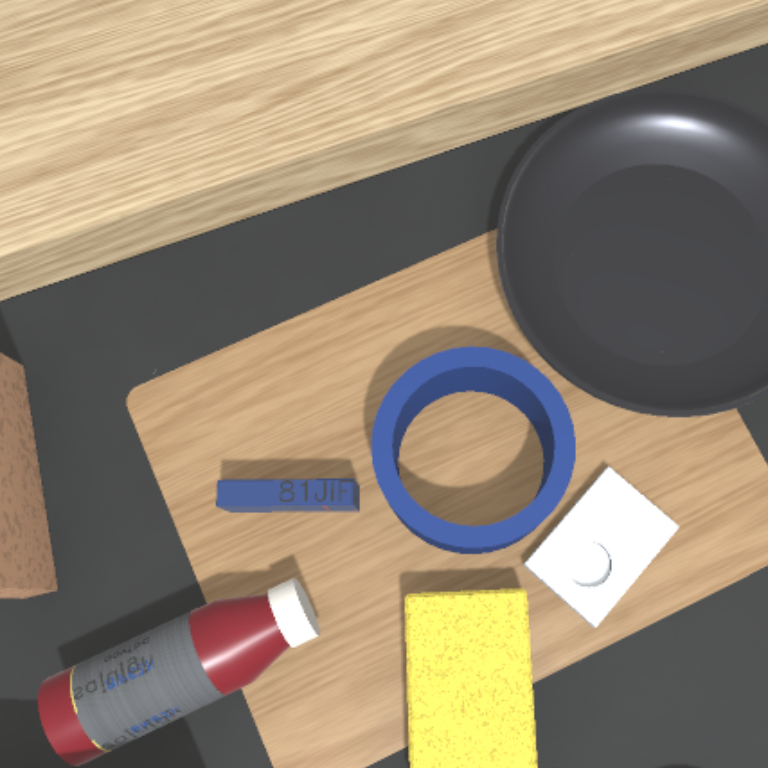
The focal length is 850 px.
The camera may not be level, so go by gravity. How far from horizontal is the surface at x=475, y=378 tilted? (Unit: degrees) 90 deg.
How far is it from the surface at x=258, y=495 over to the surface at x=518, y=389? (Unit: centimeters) 14 cm.
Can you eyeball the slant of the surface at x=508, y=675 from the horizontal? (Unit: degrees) 0 deg.
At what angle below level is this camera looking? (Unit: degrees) 75 deg.
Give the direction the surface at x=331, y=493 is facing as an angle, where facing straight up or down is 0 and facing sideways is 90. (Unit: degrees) 1 deg.
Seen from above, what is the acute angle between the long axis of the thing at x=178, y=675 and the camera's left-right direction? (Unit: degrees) 24 deg.
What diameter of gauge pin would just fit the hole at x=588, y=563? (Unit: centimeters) 2 cm.
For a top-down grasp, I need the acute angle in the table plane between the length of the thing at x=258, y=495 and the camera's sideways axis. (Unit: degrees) 1 deg.
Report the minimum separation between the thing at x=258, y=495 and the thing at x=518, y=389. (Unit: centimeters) 1 cm.
